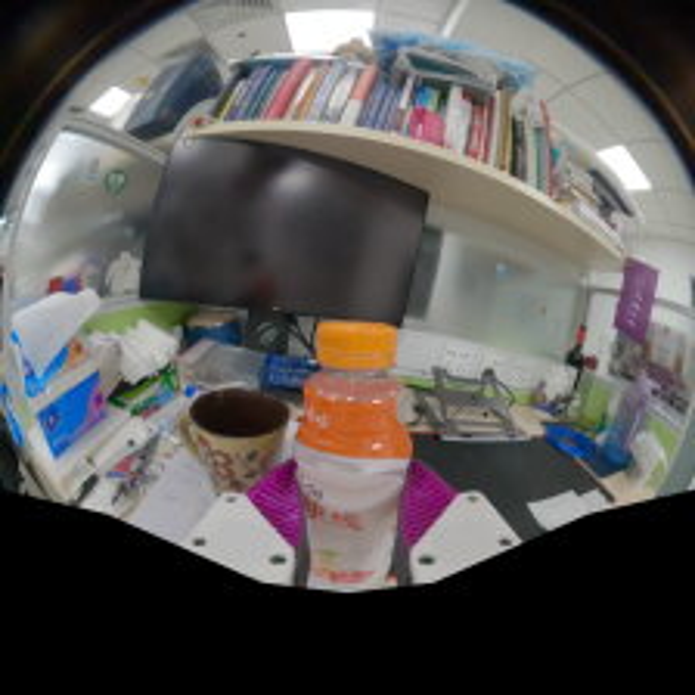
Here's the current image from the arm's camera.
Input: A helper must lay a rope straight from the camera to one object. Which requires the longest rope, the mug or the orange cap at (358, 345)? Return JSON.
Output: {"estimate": "the mug"}
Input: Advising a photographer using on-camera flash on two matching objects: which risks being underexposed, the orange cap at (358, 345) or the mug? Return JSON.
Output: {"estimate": "the mug"}
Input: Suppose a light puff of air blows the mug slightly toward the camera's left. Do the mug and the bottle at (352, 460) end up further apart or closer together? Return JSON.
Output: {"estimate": "further apart"}
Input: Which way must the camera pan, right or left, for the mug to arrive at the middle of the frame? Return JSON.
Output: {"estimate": "left"}
